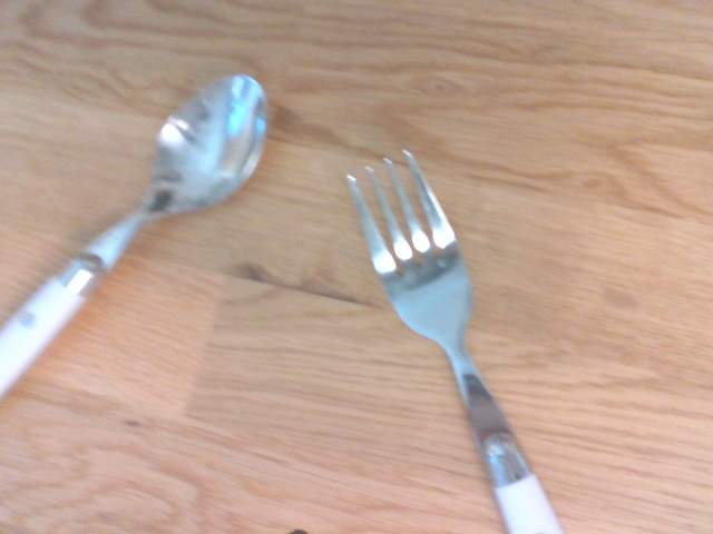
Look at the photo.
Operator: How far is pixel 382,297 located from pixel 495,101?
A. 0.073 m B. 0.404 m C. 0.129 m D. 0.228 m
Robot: A
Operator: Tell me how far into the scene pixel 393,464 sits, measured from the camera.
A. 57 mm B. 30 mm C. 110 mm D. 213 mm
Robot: D
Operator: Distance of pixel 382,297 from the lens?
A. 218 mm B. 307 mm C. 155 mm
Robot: A
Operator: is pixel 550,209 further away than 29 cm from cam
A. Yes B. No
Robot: B
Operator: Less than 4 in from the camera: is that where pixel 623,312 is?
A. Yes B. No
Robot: B
